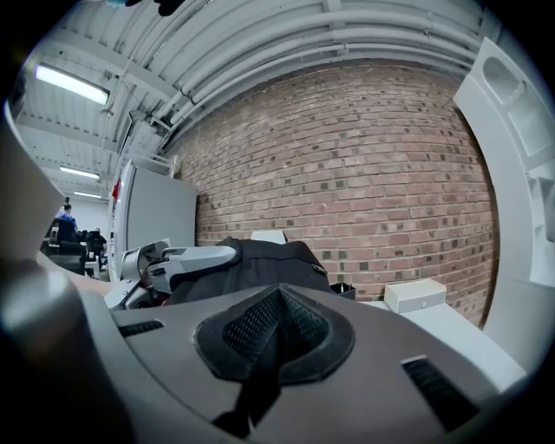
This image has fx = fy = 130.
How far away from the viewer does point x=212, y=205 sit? 98.1 cm
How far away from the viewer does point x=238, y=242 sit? 16.8 cm
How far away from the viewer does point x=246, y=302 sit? 7.5 cm
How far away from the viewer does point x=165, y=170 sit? 125.0 cm
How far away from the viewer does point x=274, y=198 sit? 76.1 cm
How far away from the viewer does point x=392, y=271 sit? 48.3 cm
